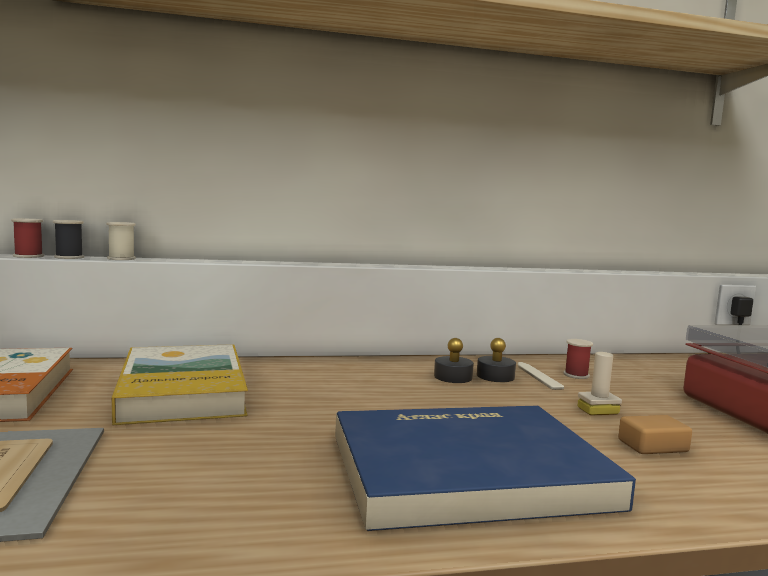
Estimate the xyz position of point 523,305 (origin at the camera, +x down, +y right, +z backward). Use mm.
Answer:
(33, 266, -1116)

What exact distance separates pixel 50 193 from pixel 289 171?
0.393 meters

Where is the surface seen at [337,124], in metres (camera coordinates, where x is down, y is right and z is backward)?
(-0.292, -0.083, -1.046)

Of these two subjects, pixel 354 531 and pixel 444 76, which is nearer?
pixel 354 531

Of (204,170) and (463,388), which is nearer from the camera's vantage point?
(463,388)

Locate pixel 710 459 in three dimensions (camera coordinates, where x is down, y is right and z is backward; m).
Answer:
(0.202, 0.385, -0.691)

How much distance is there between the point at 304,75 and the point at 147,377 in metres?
0.575

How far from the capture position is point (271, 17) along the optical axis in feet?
3.123

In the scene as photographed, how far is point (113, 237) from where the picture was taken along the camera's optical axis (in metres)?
0.954

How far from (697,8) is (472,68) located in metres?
0.486

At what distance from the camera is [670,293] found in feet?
3.875

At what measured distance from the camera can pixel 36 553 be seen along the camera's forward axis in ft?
1.483

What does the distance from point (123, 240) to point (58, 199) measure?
133mm

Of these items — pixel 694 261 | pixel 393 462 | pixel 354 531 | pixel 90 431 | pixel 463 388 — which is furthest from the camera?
pixel 694 261

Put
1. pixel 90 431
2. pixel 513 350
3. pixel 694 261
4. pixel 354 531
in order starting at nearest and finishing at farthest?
pixel 354 531 → pixel 90 431 → pixel 513 350 → pixel 694 261

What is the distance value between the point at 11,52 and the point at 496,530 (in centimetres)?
99.0

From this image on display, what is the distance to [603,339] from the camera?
1.165 metres

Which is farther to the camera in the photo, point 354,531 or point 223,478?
point 223,478

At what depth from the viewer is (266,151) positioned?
40.45 inches

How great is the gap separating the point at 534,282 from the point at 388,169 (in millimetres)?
349

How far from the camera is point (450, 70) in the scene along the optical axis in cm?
107.4

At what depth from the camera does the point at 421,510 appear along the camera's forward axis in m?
0.511

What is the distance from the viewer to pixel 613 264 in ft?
3.959
